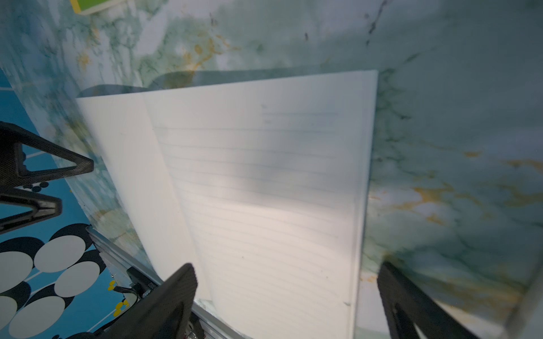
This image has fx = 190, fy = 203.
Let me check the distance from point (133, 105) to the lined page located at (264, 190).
123 mm
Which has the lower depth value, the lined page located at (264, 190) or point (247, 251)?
the lined page located at (264, 190)
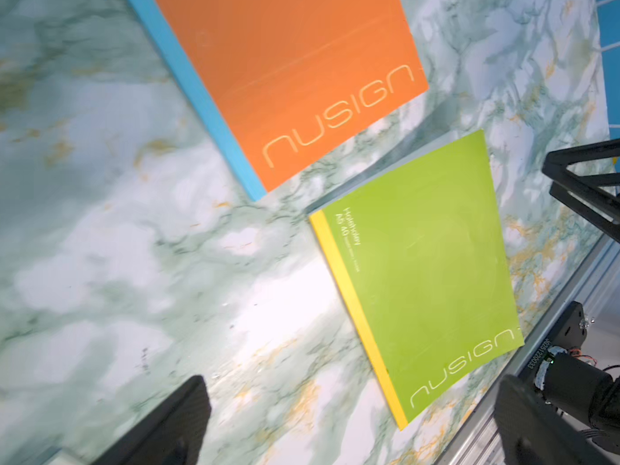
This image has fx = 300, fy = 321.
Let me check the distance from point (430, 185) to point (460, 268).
80 mm
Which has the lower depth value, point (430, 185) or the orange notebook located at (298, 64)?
the orange notebook located at (298, 64)
